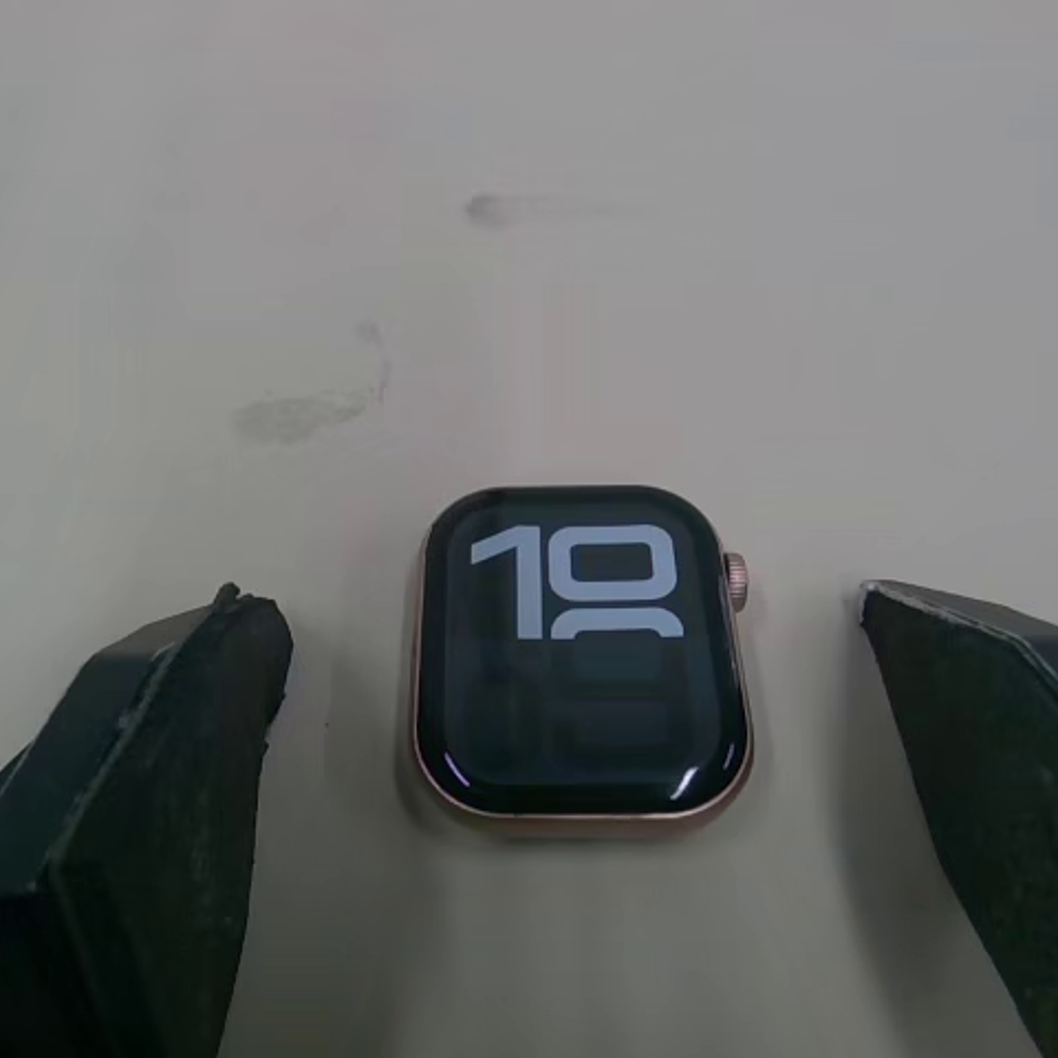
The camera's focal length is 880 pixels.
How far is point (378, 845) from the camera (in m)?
0.09
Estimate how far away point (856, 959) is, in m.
0.09
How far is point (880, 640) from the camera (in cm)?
9.6
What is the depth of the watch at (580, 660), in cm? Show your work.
Real span ≈ 3.9 cm
Edges: (580, 488), (580, 823)
Span in the image = 823 - 488 = 335 px
Distance from the camera = focal length · real span / span in the image = 880 · 3.9 / 335 = 10.2 cm
